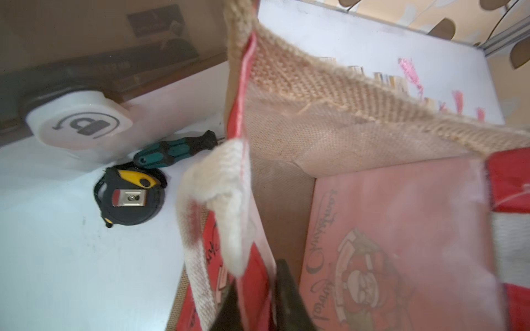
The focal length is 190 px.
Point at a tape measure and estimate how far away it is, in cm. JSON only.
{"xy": [131, 200], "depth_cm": 21.6}
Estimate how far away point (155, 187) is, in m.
0.23
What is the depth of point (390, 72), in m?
0.43
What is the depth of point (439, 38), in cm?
54.8
